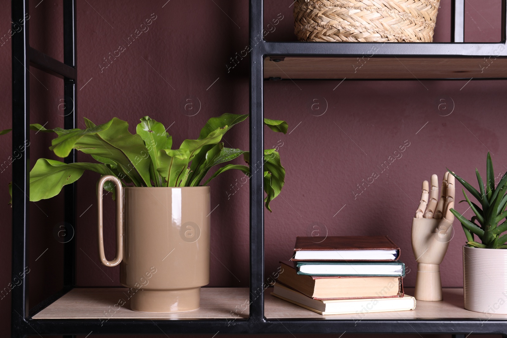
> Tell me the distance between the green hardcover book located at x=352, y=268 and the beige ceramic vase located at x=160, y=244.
10.7 inches.
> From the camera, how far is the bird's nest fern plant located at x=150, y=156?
36.0 inches.
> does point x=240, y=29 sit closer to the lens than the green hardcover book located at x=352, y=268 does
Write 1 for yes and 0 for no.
0
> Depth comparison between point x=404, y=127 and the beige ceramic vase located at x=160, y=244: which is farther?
Point x=404, y=127.
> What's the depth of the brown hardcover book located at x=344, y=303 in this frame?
36.4 inches.
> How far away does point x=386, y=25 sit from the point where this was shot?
36.1 inches.
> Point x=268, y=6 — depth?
45.5 inches.
